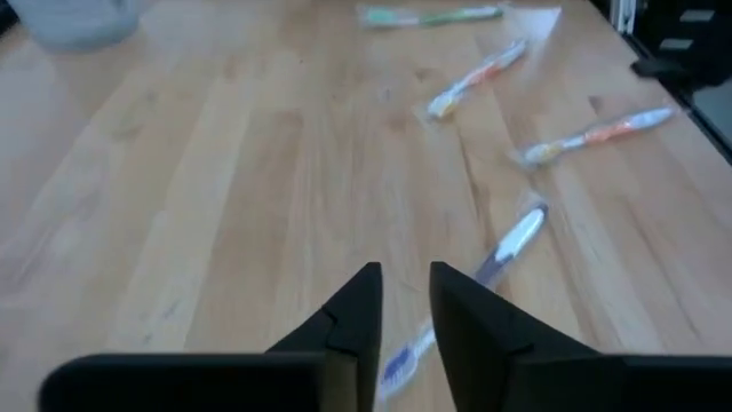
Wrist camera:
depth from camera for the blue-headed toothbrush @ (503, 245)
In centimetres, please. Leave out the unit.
25.2
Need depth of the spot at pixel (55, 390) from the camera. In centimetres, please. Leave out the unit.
3.7
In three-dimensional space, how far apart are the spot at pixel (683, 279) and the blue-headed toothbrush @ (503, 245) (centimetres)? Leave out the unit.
11.8
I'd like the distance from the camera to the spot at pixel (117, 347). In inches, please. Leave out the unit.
8.1
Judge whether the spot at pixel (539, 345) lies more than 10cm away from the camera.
No
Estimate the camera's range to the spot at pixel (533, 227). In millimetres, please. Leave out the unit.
262
